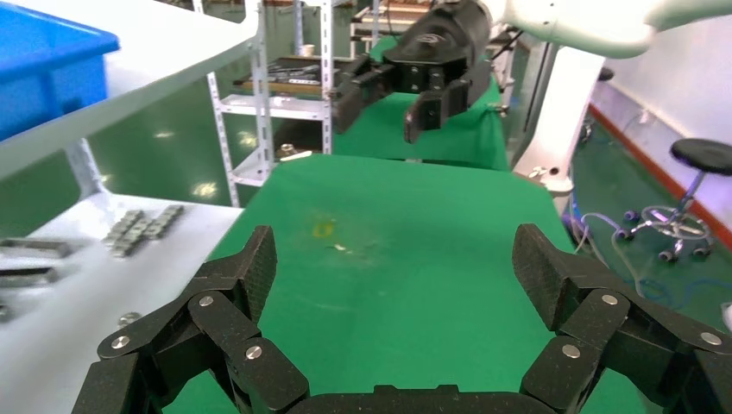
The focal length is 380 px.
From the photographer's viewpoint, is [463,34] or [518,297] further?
[518,297]

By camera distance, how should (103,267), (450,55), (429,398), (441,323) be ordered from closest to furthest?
(429,398)
(450,55)
(441,323)
(103,267)

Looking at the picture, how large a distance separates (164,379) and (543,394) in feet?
0.30

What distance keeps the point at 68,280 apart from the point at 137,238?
0.469ft

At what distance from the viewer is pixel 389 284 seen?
0.57 m

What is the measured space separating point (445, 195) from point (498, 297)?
0.934 ft

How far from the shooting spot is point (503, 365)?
46.4cm

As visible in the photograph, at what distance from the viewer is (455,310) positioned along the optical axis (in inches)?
21.08

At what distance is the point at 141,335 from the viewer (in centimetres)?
9.5

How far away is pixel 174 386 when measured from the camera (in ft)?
0.34

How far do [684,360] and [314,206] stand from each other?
0.68m

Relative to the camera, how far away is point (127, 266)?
0.75m

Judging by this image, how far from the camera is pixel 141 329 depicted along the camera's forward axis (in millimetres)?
97

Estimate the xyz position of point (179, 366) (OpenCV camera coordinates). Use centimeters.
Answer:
(-5.1, 4.2, 10.1)

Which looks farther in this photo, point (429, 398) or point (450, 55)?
point (450, 55)

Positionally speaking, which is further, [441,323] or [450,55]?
[441,323]

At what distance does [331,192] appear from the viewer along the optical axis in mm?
787

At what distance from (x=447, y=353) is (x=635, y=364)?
1.321 ft

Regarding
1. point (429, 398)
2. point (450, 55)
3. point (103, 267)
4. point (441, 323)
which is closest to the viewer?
point (429, 398)

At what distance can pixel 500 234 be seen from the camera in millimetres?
683

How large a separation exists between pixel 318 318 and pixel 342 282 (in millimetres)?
77

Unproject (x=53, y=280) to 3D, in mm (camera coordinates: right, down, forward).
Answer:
(-596, 132, 708)

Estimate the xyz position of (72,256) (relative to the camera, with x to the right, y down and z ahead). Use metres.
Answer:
(-0.602, 0.092, 0.760)
